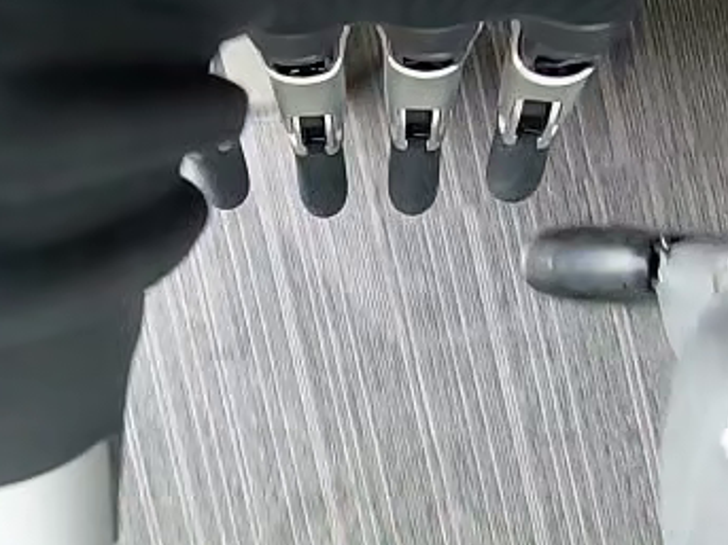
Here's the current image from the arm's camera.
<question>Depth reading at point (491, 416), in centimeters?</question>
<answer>60.8</answer>
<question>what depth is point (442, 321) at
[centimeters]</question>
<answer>60.6</answer>
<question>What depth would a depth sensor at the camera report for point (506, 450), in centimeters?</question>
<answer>60.8</answer>
